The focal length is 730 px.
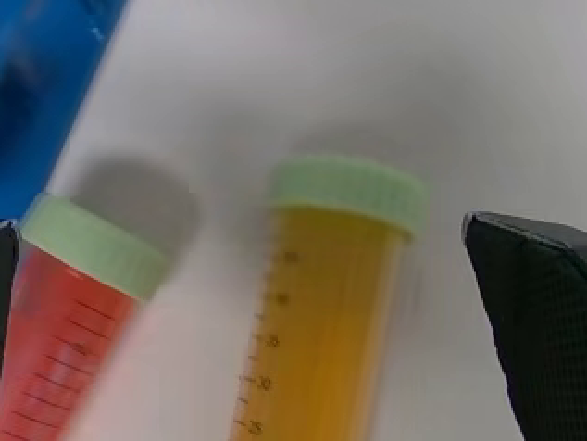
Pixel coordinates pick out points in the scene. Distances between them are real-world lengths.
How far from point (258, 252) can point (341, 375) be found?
0.128ft

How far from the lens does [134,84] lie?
0.615ft

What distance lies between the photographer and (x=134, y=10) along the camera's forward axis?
192 mm

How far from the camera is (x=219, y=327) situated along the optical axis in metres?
0.174

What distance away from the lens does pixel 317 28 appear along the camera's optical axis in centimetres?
19.0

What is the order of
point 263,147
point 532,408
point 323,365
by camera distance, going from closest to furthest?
point 532,408
point 323,365
point 263,147

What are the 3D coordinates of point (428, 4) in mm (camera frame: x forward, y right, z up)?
(192, 33, 54)

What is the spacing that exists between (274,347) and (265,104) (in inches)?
2.49

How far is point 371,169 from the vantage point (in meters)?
0.157

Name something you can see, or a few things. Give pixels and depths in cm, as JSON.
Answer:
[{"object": "yellow tube", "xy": [315, 341], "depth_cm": 15.3}, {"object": "red tube", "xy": [58, 334], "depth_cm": 15.4}]

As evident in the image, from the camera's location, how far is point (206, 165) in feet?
0.599

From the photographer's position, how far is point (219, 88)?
0.187m

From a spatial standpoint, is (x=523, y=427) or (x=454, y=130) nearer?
(x=523, y=427)

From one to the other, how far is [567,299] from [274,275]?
0.084 meters

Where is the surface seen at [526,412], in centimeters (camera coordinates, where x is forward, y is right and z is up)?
(9.4, 2.8, -2.3)

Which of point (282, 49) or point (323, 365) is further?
point (282, 49)

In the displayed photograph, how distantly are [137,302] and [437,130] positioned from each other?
83mm

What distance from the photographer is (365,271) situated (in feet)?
0.510
